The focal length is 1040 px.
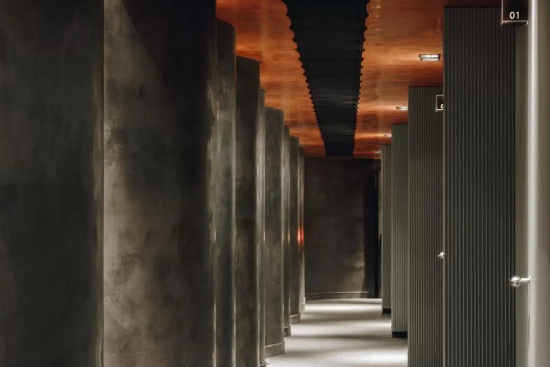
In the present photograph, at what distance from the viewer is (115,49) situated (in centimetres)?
502

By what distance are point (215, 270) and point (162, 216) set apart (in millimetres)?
1091

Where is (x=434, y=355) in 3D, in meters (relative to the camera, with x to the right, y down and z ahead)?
(1.82, 1.96, 11.68)

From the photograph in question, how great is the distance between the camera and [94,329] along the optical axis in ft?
12.9

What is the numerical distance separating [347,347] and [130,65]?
34.8 ft

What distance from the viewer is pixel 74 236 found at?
3.78m

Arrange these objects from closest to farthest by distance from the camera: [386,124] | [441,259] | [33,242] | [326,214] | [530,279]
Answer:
1. [33,242]
2. [530,279]
3. [441,259]
4. [386,124]
5. [326,214]

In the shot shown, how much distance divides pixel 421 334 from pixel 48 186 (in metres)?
8.54

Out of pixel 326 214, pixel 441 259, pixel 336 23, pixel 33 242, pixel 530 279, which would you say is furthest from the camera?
pixel 326 214

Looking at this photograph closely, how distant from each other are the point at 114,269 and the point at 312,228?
2074cm

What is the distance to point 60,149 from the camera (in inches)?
146

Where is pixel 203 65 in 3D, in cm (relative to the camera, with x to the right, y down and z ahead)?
(-38, -62, 552)

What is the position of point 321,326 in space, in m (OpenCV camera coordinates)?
(0.84, 2.60, 18.77)

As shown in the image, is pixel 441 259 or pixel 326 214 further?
pixel 326 214

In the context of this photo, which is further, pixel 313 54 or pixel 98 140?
pixel 313 54

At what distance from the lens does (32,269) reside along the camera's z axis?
3562 millimetres

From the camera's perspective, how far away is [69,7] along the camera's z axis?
12.2 ft

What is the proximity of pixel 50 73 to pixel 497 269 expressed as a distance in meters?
4.27

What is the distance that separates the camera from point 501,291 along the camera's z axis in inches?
279

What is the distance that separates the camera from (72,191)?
376 cm

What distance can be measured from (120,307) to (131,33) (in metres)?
1.31

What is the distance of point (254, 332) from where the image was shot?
9.45 metres
